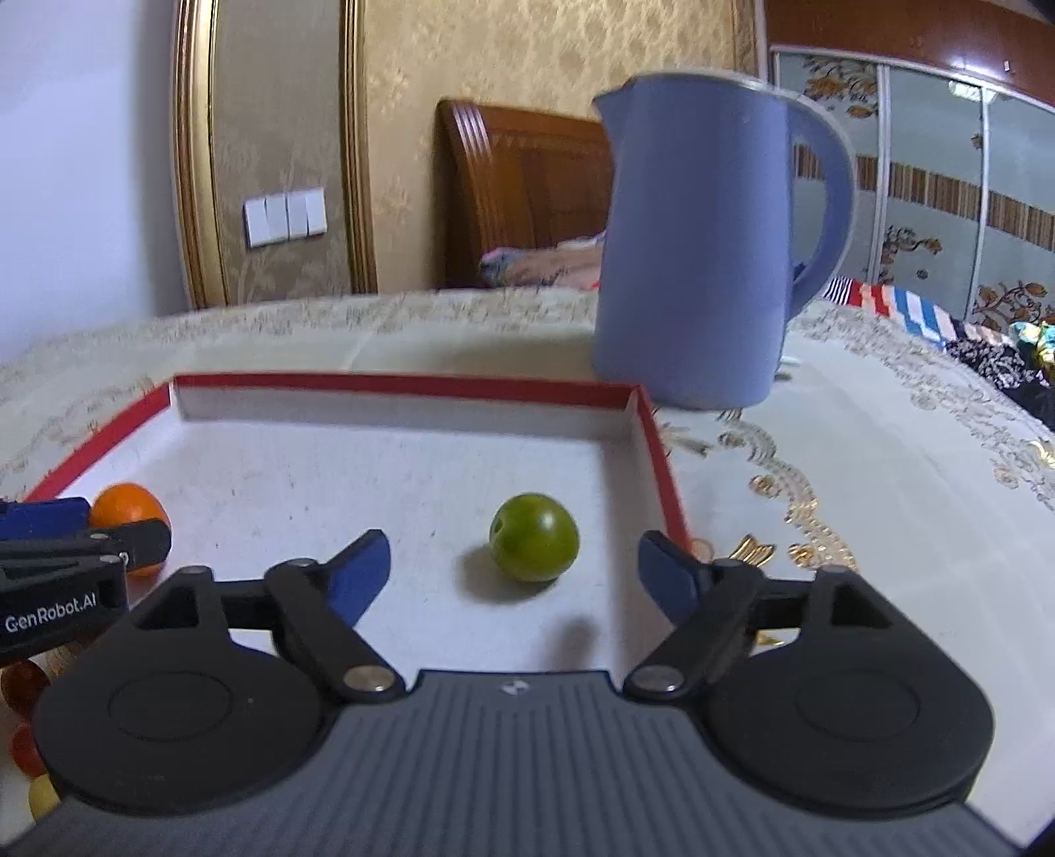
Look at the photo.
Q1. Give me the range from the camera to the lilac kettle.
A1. roughly 0.293m

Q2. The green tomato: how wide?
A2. roughly 0.033m

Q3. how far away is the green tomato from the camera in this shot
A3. roughly 0.169m

